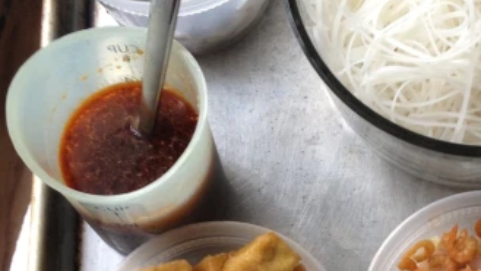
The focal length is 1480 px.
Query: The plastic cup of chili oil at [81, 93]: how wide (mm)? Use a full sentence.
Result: A gripper closing on the plastic cup of chili oil at [81, 93] needs an opening of about 79 mm.
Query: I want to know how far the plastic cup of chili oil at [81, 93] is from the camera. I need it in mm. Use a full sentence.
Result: The plastic cup of chili oil at [81, 93] appears at a camera distance of 627 mm.
